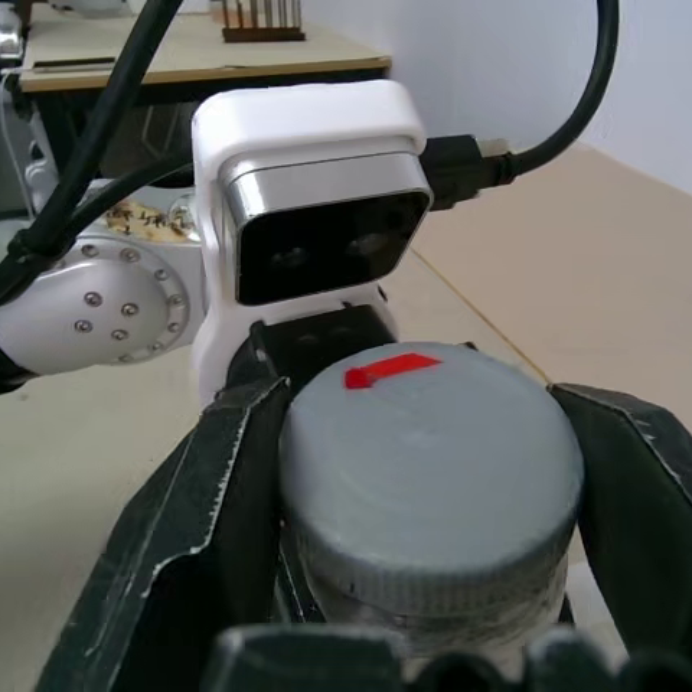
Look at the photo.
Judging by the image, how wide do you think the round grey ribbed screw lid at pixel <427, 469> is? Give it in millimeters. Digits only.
43
